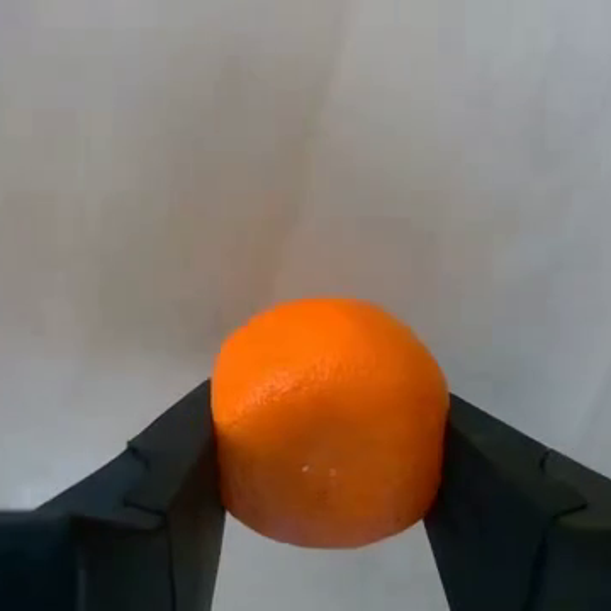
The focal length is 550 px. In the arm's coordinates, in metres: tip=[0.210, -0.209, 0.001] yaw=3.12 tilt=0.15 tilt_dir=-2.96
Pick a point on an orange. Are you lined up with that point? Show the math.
Orange: pixel (330, 421)
Going straight down, the gripper lands at: (329, 406)
Error right in the image ≈ -0.006 m
Error up in the image ≈ 0.012 m, ignoring height (the point only appears below the landing spot because of the viewpoint)
Image right, in the arm's axes = (cos(yaw), sin(yaw)) = (cos(3.12), sin(3.12)) = (-1.000, 0.022)
Image up, in the arm's axes = (-sin(yaw), cos(yaw)) = (-0.022, -1.000)
Move = error right * image right + error up * image up = -0.006 * (-1.000, 0.022) + 0.012 * (-0.022, -1.000) = (0.006, -0.012) m
Goal = tip + move = (0.210, -0.209) + (0.006, -0.012) = (0.216, -0.221) m
Distance to move = sqrt(0.006^2 + (-0.012)^2) = 0.013 m
Lined up (within 0.02 m)? 0.013 < 0.02, so yes
